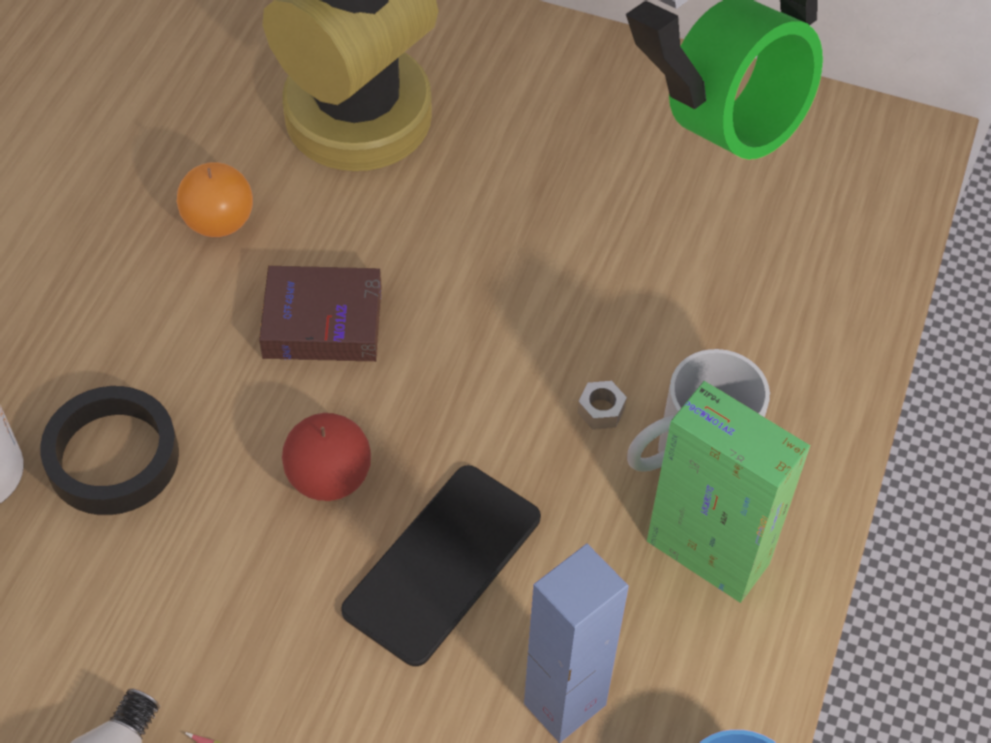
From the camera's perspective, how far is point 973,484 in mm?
2323

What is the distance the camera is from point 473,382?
1.276 m

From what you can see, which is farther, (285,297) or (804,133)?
(804,133)

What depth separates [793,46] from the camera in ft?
3.479

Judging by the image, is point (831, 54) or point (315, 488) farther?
point (831, 54)

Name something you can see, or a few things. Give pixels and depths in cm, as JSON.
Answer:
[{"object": "box", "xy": [573, 641], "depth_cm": 97.5}, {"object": "nut", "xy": [603, 394], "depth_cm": 126.2}]

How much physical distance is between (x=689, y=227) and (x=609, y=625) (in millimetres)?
464

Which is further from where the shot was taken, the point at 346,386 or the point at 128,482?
the point at 346,386

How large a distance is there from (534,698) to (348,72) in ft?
1.667

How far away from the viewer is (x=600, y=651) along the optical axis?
102.9 cm

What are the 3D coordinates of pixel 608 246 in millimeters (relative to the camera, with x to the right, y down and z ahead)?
(93, -104, 1353)

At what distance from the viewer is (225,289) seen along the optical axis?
1322mm

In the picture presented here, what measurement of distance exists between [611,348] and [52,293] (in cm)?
45.1

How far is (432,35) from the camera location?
1483 mm

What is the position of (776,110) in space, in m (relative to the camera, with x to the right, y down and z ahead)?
(0.185, -0.172, 1.079)

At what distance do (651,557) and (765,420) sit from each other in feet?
0.590

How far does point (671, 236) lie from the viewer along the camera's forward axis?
135.9 centimetres

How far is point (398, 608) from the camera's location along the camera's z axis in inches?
45.66
